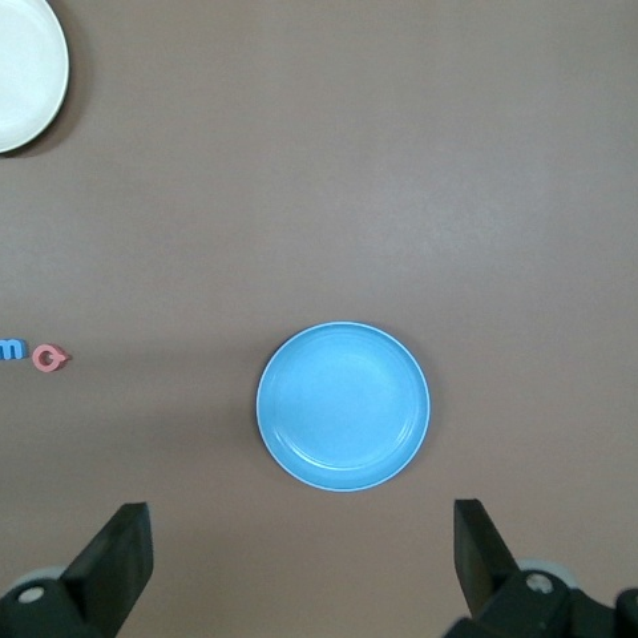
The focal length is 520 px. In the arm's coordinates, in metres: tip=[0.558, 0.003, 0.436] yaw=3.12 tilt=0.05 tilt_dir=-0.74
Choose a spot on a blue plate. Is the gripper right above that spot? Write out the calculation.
Blue plate: pixel (342, 391)
Spot straight below the gripper: (340, 342)
Offset right in the picture ~ 0.001 m
Offset up in the picture ~ -0.057 m
Picture right, in the arm's axes = (cos(yaw), sin(yaw)) = (cos(3.12), sin(3.12)) = (-1.000, 0.022)
Picture up, in the arm's axes = (-sin(yaw), cos(yaw)) = (-0.022, -1.000)
Move = offset right * picture right + offset up * picture up = 0.001 * (-1.000, 0.022) + (-0.057) * (-0.022, -1.000) = (0.000, 0.057) m
Target = tip + move = (0.558, 0.003) + (0.000, 0.057) = (0.558, 0.060) m
Length of the move = sqrt(0.000**2 + 0.057**2) = 0.057 m
Lined up (within 0.02 m)? 0.057 >= 0.02, so no
